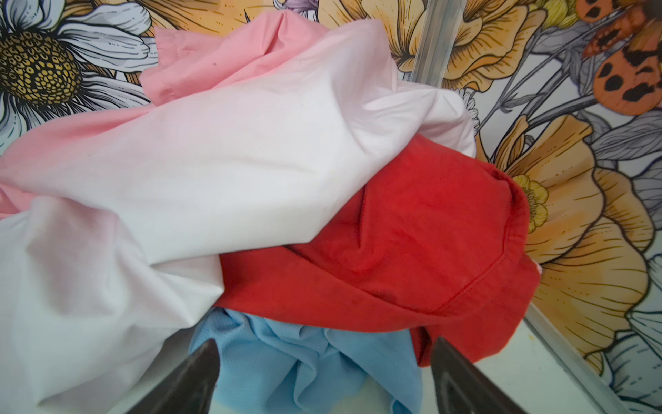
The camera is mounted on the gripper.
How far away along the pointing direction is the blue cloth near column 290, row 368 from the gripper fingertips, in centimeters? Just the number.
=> 2.5
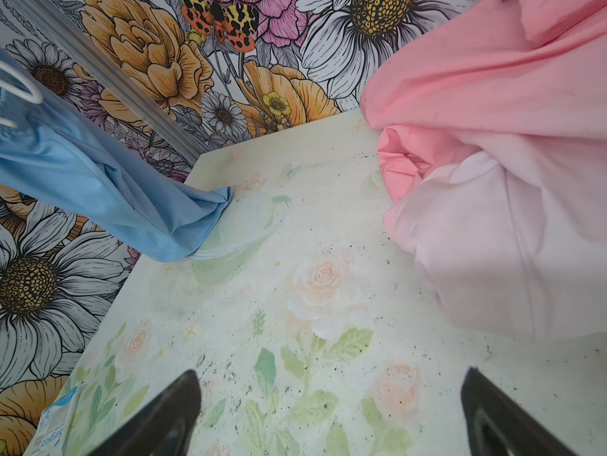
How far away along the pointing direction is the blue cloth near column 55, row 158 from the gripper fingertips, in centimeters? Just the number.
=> 28.1
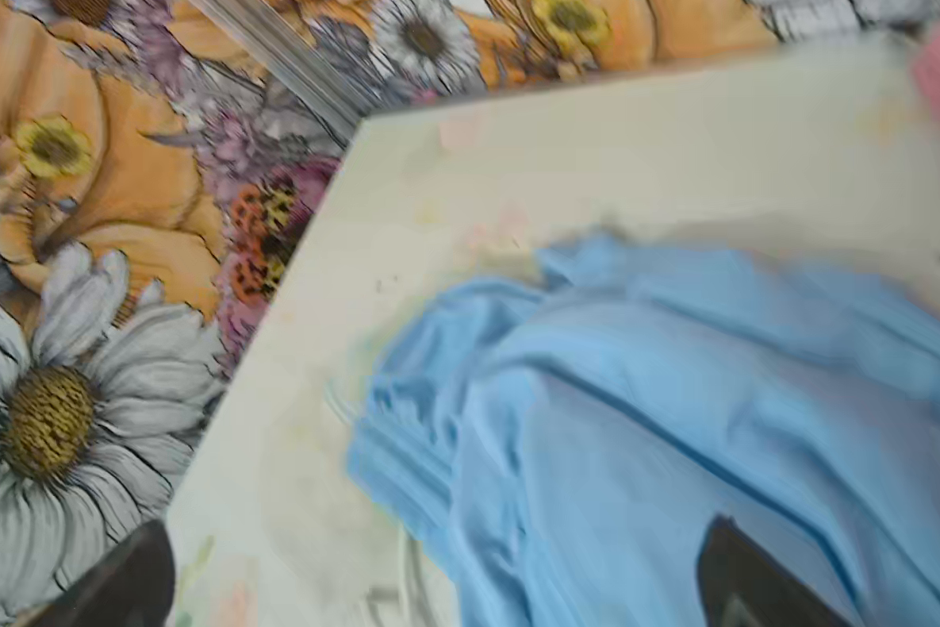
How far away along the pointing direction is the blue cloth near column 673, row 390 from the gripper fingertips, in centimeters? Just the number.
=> 13.5
